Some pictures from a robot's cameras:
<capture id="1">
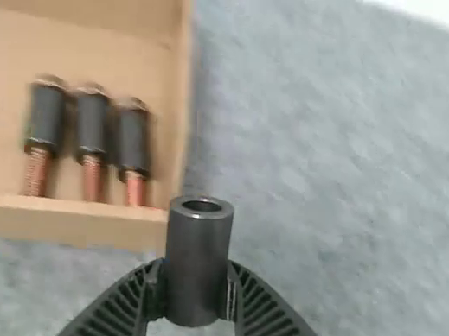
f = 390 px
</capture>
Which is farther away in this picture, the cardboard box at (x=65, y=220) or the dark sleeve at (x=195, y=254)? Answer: cardboard box
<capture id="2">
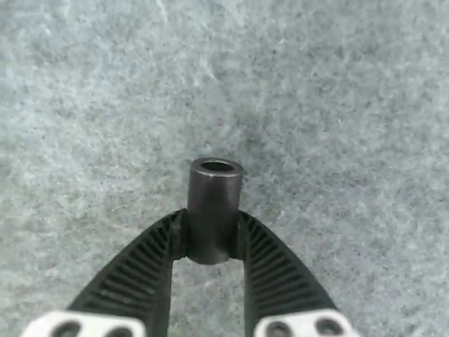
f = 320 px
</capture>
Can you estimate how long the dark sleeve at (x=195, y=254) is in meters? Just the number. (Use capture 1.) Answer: 0.040
